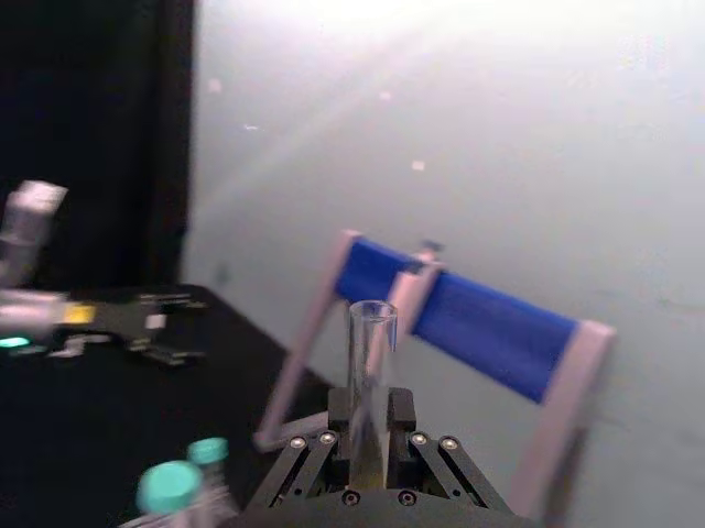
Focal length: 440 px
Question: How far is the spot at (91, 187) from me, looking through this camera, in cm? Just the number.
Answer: 94.3

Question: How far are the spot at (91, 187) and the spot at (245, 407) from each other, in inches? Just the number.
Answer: 26.0

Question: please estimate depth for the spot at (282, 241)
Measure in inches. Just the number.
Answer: 30.9

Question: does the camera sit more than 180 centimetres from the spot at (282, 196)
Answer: no

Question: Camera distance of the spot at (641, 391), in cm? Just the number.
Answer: 38.3

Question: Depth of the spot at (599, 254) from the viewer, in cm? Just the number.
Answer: 40.5

